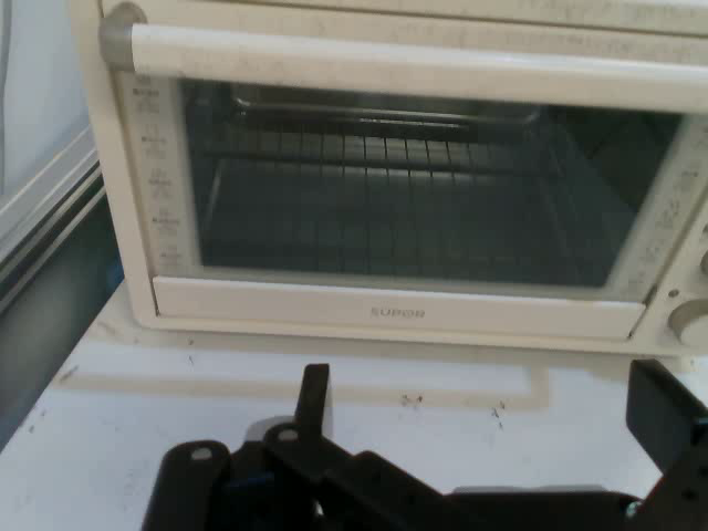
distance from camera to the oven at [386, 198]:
19.1 inches
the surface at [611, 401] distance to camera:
19.6 inches
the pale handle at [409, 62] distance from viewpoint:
13.9 inches
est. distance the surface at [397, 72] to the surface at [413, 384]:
9.4 inches
